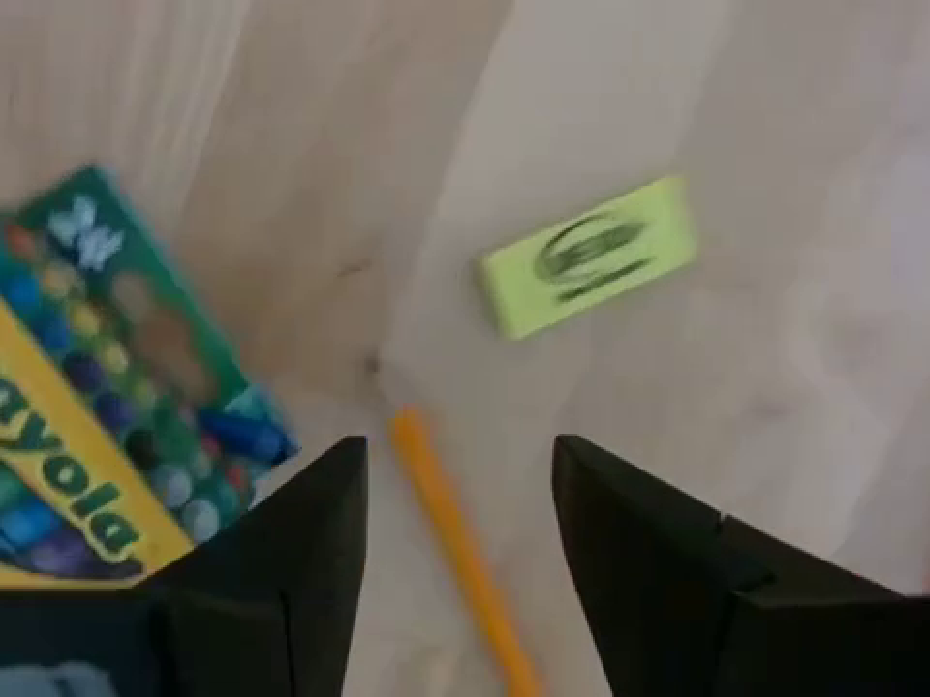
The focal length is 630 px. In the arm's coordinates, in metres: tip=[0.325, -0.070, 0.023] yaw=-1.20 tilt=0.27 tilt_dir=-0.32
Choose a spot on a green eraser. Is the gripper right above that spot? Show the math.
Green eraser: pixel (624, 242)
Where the gripper would land: (420, 412)
Offset right in the picture ≈ 0.045 m
Offset up in the picture ≈ 0.037 m
Picture right, in the arm's axes = (cos(yaw), sin(yaw)) = (cos(-1.20), sin(-1.20)) = (0.362, -0.932)
Picture up, in the arm's axes = (-sin(yaw), cos(yaw)) = (0.932, 0.362)
Move = offset right × picture right + offset up × picture up = 0.045 × (0.362, -0.932) + 0.037 × (0.932, 0.362) = (0.051, -0.029) m
Target = tip + move = (0.325, -0.070) + (0.051, -0.029) = (0.376, -0.099) m
Length of the move = √(0.051² + (-0.029)²) = 0.059 m
Lined up (within 0.02 m)? 0.059 ≥ 0.02, so no
